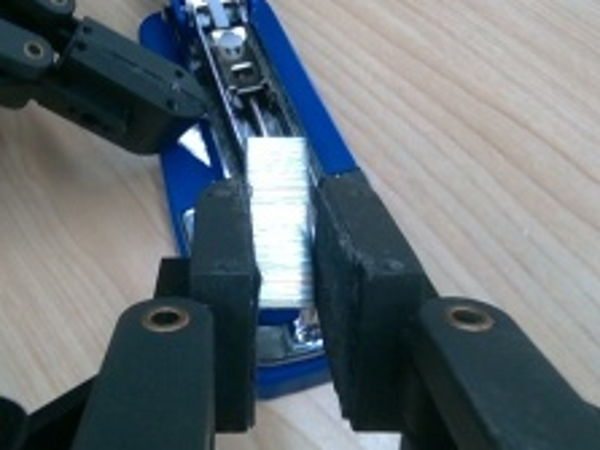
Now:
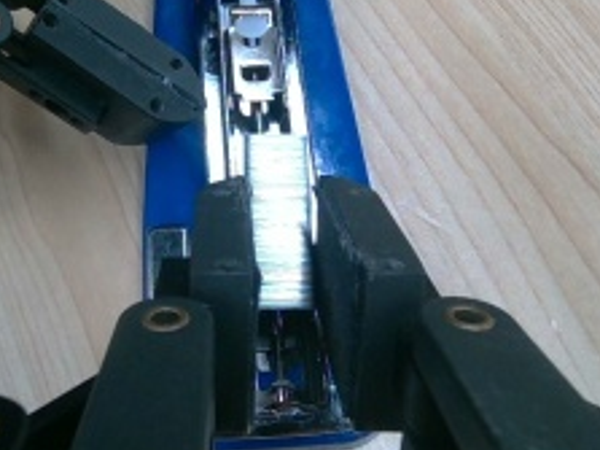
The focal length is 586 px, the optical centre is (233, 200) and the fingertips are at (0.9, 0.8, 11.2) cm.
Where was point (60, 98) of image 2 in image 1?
[94, 110]
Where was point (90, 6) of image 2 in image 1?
[106, 36]
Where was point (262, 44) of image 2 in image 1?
[242, 52]
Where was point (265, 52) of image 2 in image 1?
[246, 57]
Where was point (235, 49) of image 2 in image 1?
[221, 61]
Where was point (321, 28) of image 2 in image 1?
[282, 47]
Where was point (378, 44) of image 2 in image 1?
[326, 55]
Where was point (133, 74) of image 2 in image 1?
[148, 82]
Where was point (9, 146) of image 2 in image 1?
[39, 185]
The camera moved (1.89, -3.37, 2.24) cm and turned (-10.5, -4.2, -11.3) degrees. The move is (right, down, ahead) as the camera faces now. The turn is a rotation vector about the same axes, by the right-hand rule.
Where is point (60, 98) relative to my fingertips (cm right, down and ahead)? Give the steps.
Match in image 1: (94, 110)
Lens distortion: small
With the camera's turn undone = (94, 110) rotated by (10.5, 4.2, 11.3) degrees = (164, -24)
Disparity in y = -24 - 98 = -122 px
Pixels from centre = -24 - 200 = -224 px
Depth = (focal length * move down - pixels from centre * move ahead) / disparity = (586 * (-3.37) - (-224) * 2.24) / (-122) = (-1974.82 - (-501.76)) / (-122) = -1473.06 / (-122) = 12.1 cm
Right of the camera = (x - centre x) * depth / focal length = (60 - 233) * 12.1 / 586 = -3.6 cm
Down from the camera = (y - centre y) * depth / focal length = (98 - 200) * 12.1 / 586 = -2.1 cm
Offset = (right, down, depth) - fingertips = (-3.6, -2.1, 12.1) - (0.9, 0.8, 11.2) = (-4.5, -2.9, 0.9) cm
Would the fingertips close on that exact spot? no
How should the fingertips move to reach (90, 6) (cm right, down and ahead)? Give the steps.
Match in image 1: (106, 36)
Lens distortion: small
With the camera's turn undone = (106, 36) rotated by (10.5, 4.2, 11.3) degrees = (190, -104)
Disparity in y = -104 - 6 = -110 px
Pixels from centre = -104 - 200 = -304 px
Depth = (focal length * move down - pixels from centre * move ahead) / disparity = (586 * (-3.37) - (-304) * 2.24) / (-110) = (-1974.82 - (-680.96)) / (-110) = -1293.86 / (-110) = 11.8 cm
Right of the camera = (x - centre x) * depth / focal length = (90 - 233) * 11.8 / 586 = -2.9 cm
Down from the camera = (y - centre y) * depth / focal length = (6 - 200) * 11.8 / 586 = -3.9 cm
Offset = (right, down, depth) - fingertips = (-2.9, -3.9, 11.8) - (0.9, 0.8, 11.2) = (-3.8, -4.7, 0.6) cm
Would the fingertips close on that exact spot? no
